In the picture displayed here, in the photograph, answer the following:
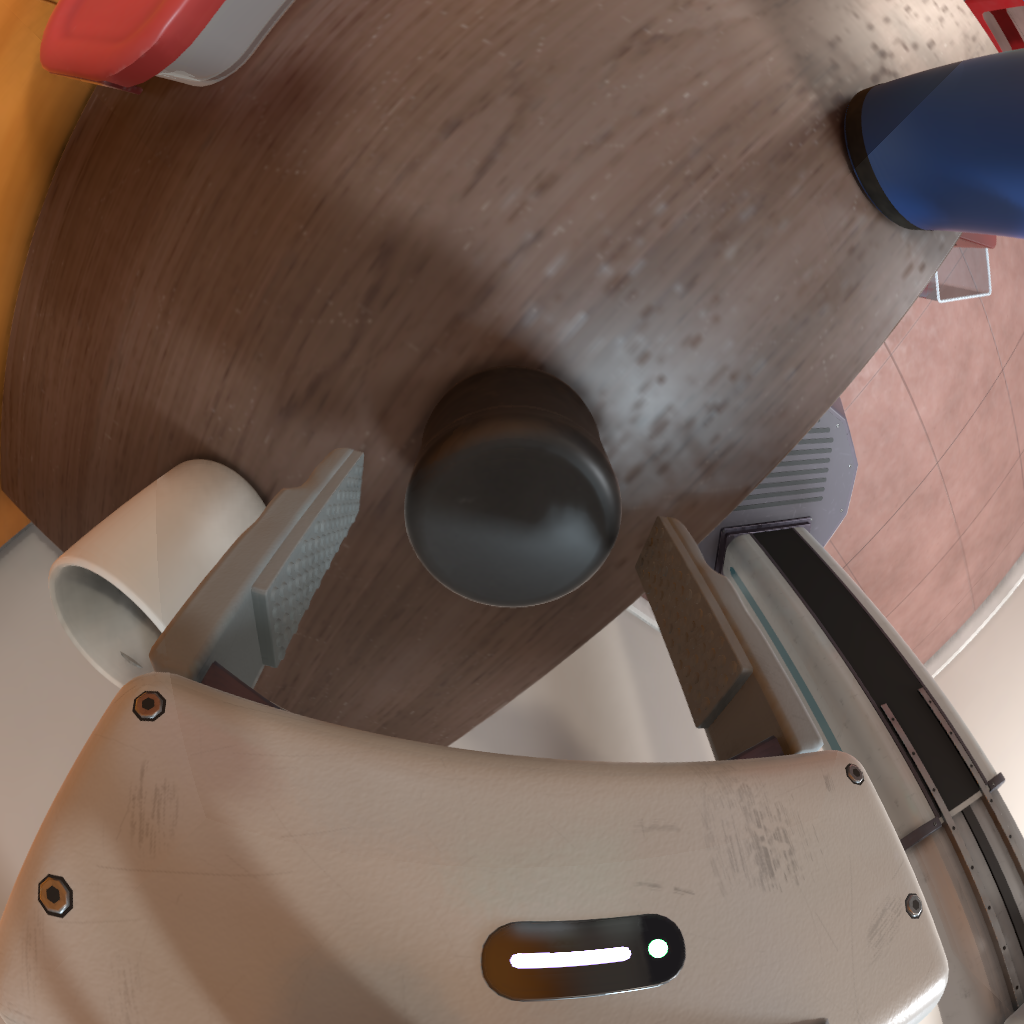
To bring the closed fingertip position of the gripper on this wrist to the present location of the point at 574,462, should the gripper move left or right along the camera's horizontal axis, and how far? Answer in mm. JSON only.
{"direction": "right", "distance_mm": 19}

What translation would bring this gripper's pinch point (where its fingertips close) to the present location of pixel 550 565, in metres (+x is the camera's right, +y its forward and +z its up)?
(0.013, -0.005, -0.017)

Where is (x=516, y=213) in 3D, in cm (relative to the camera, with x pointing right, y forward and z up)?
(0.2, 14.6, 11.3)

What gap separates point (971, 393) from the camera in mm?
906

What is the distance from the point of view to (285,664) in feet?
0.853

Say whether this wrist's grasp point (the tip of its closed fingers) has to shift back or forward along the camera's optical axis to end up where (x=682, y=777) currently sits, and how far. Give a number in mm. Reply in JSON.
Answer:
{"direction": "back", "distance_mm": 100}

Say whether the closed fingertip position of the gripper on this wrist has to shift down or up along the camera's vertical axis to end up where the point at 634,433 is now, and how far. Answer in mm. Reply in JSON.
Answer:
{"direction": "up", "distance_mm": 34}

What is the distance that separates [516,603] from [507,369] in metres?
0.087

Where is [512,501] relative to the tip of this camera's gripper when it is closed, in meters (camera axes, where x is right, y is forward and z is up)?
(0.001, -0.016, 0.003)

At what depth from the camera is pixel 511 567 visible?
142mm

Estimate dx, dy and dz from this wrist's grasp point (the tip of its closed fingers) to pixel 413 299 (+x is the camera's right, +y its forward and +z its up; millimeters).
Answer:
(-38, 15, 83)

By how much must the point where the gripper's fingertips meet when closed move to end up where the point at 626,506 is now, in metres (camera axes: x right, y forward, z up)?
(0.054, 0.061, 0.002)

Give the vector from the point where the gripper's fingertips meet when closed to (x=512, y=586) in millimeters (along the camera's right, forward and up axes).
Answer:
(1, -1, -24)

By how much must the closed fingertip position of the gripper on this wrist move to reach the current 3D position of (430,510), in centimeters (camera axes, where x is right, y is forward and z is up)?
(-2.3, -1.4, 0.0)

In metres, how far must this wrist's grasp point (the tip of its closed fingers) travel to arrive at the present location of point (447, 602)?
0.104

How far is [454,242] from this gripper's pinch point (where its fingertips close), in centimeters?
10.5

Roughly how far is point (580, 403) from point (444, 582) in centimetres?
8.6

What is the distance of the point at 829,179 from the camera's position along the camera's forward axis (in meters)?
0.128

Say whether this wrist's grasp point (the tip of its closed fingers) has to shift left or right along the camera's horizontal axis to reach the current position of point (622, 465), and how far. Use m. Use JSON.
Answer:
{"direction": "right", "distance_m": 0.050}

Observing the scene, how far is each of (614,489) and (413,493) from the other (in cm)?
6.0
